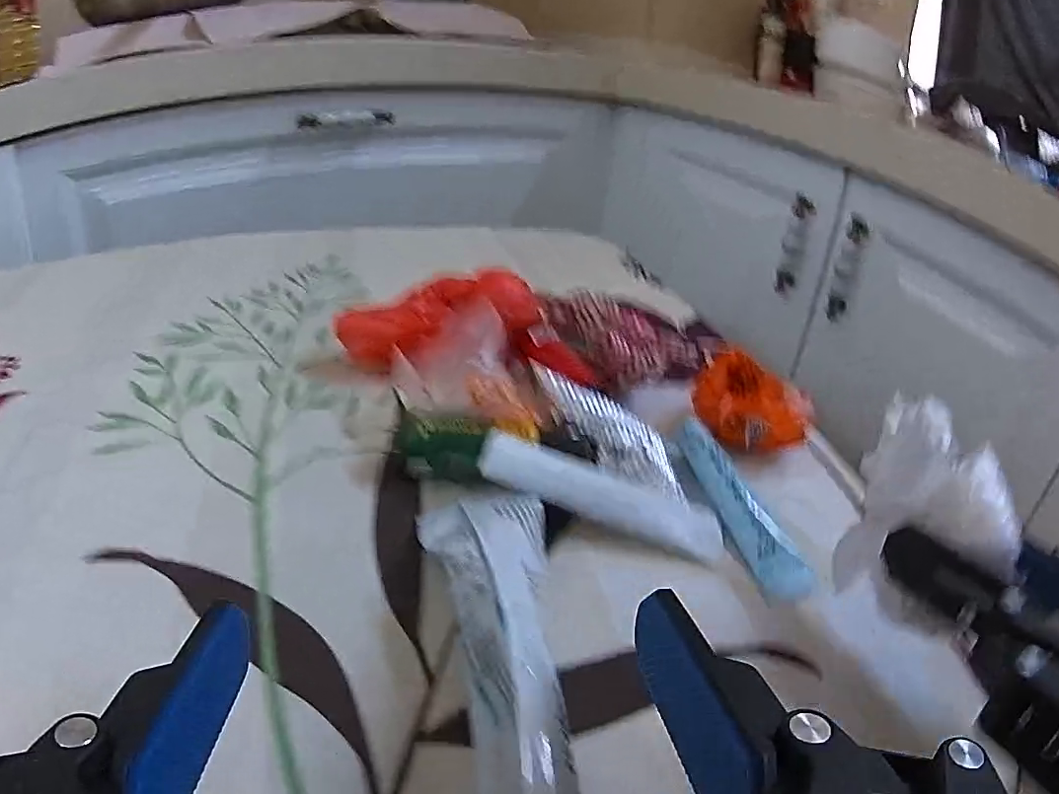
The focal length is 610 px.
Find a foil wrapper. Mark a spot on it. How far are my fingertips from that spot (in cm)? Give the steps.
Where the fingertips would meet: pixel (439, 608), depth: about 13.1 cm
Foil wrapper: pixel (632, 449), depth: about 22.6 cm
Ahead = object depth - fingertip depth = 22.6 - 13.1 = 9.5 cm
Right of the fingertips: about 7.4 cm
Down from the fingertips: about -3.5 cm
Straight-line distance = sqrt(ahead^2 + right^2 + down^2) = sqrt(9.5^2 + 7.4^2 + (-3.5)^2) = 12.5 cm
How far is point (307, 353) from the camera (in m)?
0.311
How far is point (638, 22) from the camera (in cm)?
79.2
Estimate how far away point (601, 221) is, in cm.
89.3
